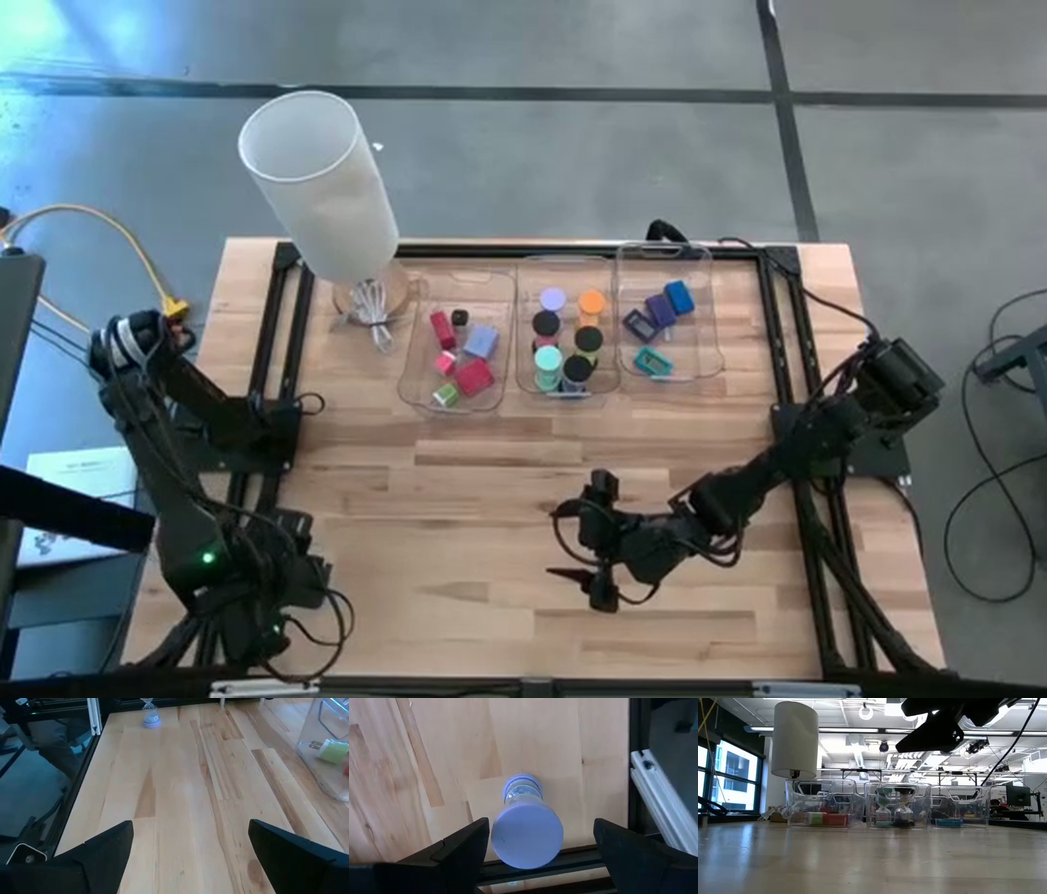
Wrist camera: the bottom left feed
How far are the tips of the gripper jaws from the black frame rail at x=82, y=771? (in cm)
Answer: About 30 centimetres
